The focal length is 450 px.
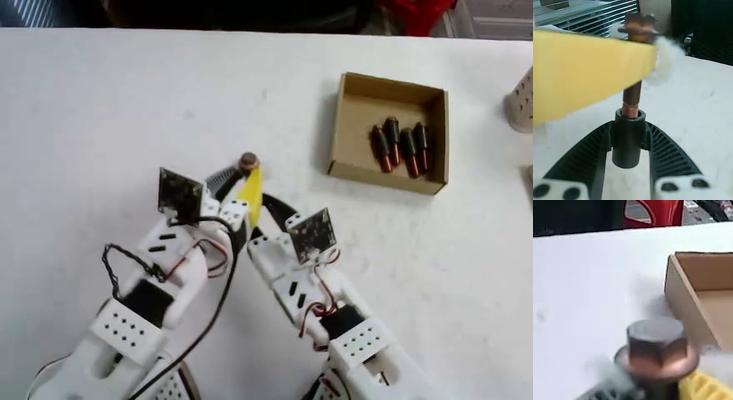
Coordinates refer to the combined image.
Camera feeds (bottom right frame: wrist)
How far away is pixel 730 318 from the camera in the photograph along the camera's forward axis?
1.303 feet

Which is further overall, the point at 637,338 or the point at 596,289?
the point at 596,289

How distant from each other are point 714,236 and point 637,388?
43.0cm

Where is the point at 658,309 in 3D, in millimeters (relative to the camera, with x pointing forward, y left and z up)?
(401, -22, -9)

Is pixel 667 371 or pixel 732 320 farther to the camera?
pixel 732 320

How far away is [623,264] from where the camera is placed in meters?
0.454

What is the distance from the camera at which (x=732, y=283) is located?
42.9 cm

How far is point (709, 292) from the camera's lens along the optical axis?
1.404ft

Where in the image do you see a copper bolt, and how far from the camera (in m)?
(654, 348), 0.113 m

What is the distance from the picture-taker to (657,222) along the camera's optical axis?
4.947 ft

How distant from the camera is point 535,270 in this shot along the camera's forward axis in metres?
0.432

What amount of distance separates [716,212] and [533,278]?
68.01 inches

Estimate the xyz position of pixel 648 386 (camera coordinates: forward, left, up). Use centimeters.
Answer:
(11.6, -0.4, -2.2)

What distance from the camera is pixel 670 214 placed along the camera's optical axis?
5.044 ft

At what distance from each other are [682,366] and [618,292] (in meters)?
0.302

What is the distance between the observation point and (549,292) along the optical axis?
40.8cm

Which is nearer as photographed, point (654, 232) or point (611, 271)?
point (611, 271)

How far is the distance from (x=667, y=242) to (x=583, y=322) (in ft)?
0.554
